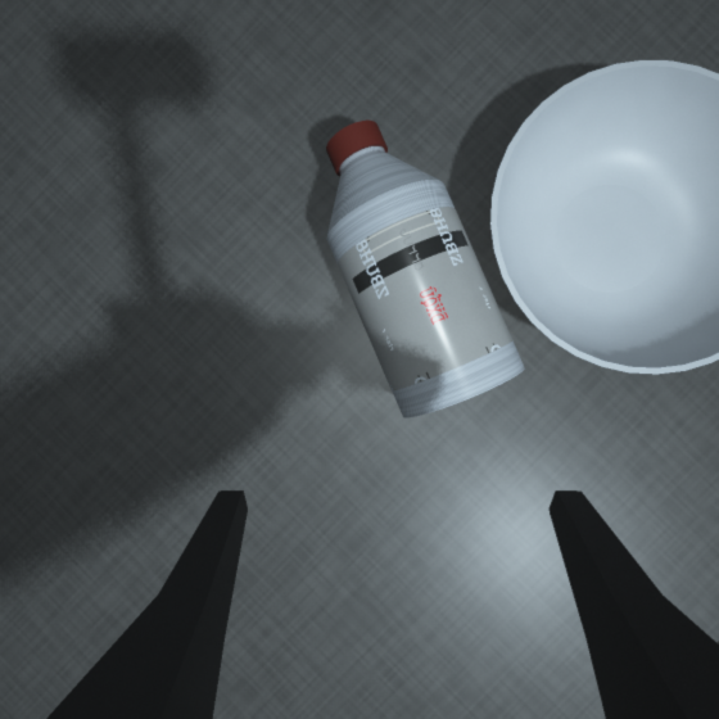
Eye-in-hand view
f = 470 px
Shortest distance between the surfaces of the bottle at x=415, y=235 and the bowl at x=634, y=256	8 mm
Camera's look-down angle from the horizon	88 degrees
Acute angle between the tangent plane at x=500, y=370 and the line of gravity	61 degrees
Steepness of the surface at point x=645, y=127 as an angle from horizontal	44 degrees
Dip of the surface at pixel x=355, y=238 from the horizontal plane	39 degrees
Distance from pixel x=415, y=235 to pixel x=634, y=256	145 mm
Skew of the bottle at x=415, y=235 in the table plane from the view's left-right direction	67 degrees
